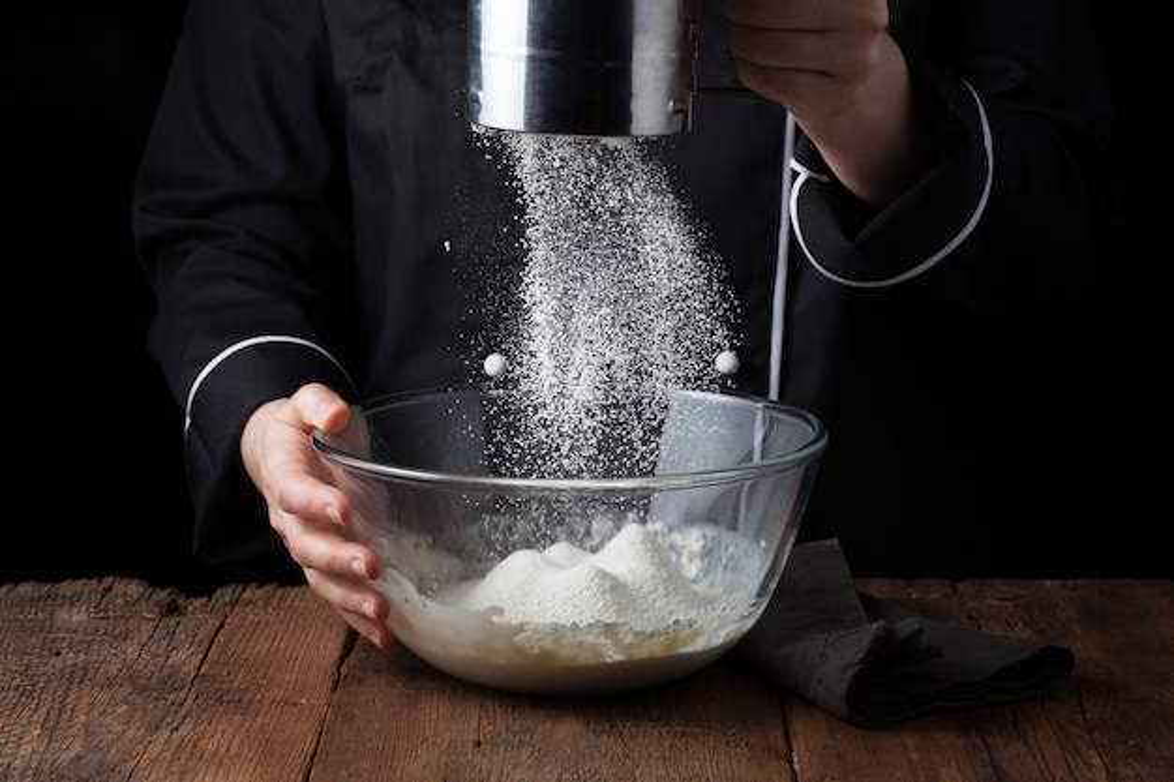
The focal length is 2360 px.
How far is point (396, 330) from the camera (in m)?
1.55
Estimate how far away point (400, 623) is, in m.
1.17
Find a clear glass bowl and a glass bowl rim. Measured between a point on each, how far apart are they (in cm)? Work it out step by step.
Clear glass bowl: at (576, 529), depth ≈ 120.5 cm
Glass bowl rim: at (580, 482), depth ≈ 109.7 cm
Difference across the image ≈ 2.8 cm
Depth difference = 120.5 − 109.7 = 10.8 cm
Straight-line distance = √(difference across the image² + depth difference²) = √(2.8² + 10.8²) = 11.2 cm
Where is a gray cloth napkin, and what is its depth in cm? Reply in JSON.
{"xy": [884, 651], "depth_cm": 116.7}
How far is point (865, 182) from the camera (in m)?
1.40
